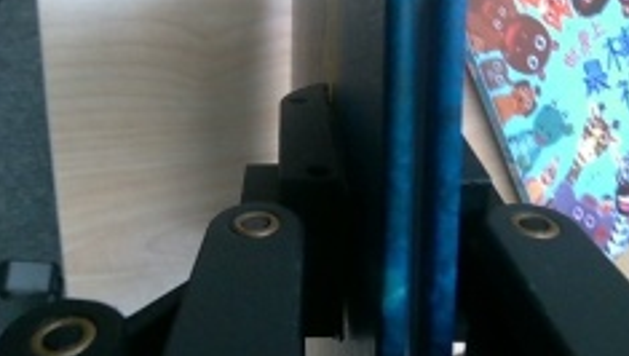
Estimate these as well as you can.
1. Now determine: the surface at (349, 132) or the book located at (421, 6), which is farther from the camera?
The surface at (349, 132).
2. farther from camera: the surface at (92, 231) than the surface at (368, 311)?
Yes.
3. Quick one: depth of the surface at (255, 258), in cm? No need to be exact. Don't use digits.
Seven centimetres.
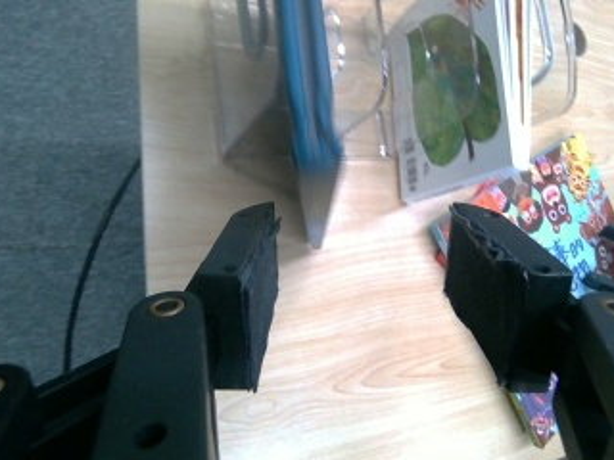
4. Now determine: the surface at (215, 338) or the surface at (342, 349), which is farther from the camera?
The surface at (342, 349).
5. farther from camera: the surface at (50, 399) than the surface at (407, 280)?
No.
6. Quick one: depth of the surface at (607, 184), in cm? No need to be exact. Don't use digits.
Fifty-four centimetres.
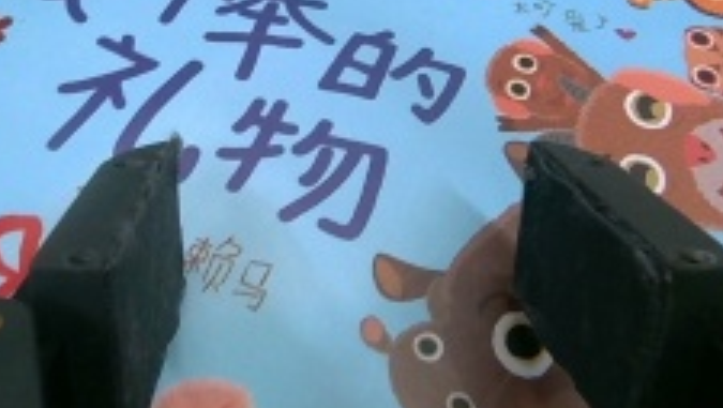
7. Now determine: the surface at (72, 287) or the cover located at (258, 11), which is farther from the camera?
The cover located at (258, 11).
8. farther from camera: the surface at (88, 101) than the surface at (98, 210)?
Yes.
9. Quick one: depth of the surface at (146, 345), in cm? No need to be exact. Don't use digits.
Eight centimetres.
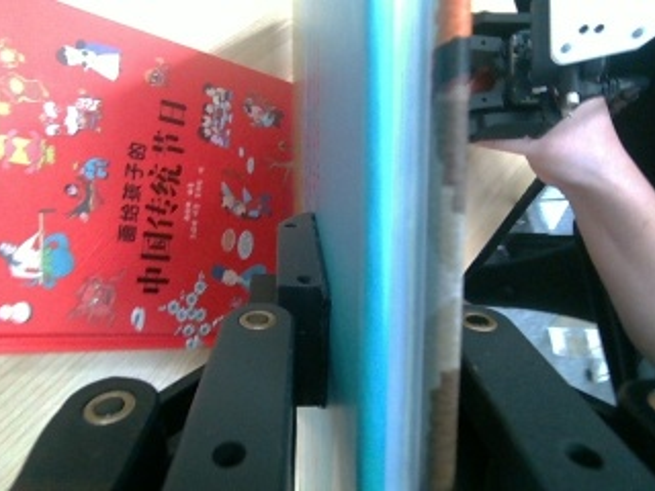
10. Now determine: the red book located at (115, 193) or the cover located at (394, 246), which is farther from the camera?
The red book.
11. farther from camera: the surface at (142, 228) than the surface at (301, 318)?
Yes.
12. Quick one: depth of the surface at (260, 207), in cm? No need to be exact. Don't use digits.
Twenty-eight centimetres.
